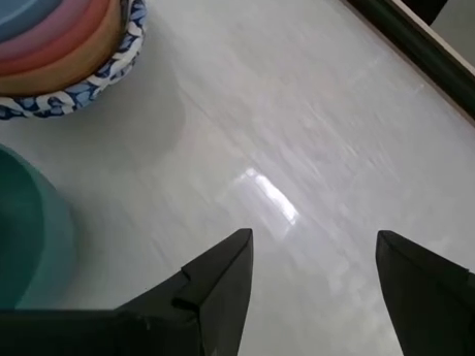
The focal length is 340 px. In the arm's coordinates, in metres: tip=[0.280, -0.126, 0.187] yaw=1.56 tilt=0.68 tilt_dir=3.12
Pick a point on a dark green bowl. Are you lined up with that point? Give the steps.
Dark green bowl: at (11, 247)
Where the gripper would land if lowered vertically: (291, 278)
Gap right in the image ≈ -0.219 m
Gap up in the image ≈ 0.021 m
Image right, in the arm's axes = (cos(yaw), sin(yaw)) = (cos(1.56), sin(1.56)) = (0.011, 1.000)
Image up, in the arm's axes = (-sin(yaw), cos(yaw)) = (-1.000, 0.011)
Move = gap right · image right + gap up · image up = -0.219 · (0.011, 1.000) + 0.021 · (-1.000, 0.011) = (-0.023, -0.219) m
New position = tip + move = (0.280, -0.126) + (-0.023, -0.219) = (0.257, -0.345) m
Length of the move = √((-0.023)² + (-0.219)²) = 0.220 m
Lined up (within 0.02 m)? 0.220 ≥ 0.02, so no
